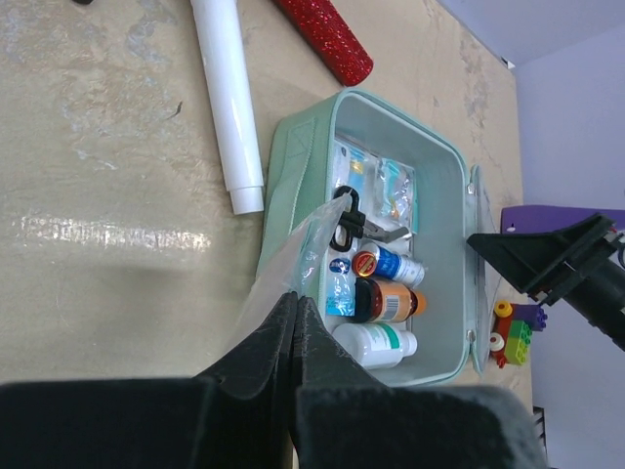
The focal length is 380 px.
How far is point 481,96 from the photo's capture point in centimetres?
69.4

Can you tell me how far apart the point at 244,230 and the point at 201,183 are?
5.4cm

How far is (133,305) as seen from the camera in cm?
26.5

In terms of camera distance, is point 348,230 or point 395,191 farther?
point 395,191

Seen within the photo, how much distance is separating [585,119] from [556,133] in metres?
0.053

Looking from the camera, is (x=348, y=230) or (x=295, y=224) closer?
(x=295, y=224)

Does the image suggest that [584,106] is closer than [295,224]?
No

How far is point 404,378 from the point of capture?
36.3 cm

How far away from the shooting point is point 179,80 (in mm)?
301

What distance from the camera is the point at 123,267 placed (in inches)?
10.34

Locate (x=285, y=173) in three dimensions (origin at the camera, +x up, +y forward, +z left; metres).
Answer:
(0.054, 0.318, 0.028)

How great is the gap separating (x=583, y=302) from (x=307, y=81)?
0.349 m

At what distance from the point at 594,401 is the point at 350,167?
26.53 inches

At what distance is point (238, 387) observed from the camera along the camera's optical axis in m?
0.066

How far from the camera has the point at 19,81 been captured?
0.231 metres

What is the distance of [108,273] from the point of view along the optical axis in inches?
10.08

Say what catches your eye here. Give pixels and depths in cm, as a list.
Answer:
- white tube [227,98]: 29.8 cm
- red tube [327,39]: 38.4 cm

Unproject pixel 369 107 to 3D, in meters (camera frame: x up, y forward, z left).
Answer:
(0.117, 0.344, -0.046)
